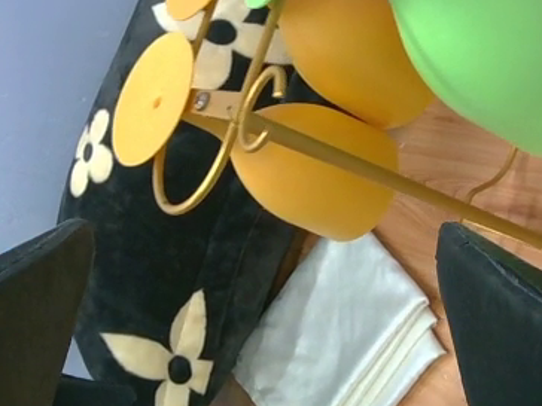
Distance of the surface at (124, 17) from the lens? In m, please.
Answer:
0.899
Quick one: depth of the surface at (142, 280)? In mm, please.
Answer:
623
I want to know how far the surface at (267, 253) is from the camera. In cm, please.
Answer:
65.9
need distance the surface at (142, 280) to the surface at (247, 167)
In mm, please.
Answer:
320
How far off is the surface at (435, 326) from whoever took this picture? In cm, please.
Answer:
52.9
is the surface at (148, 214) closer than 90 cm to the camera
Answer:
yes
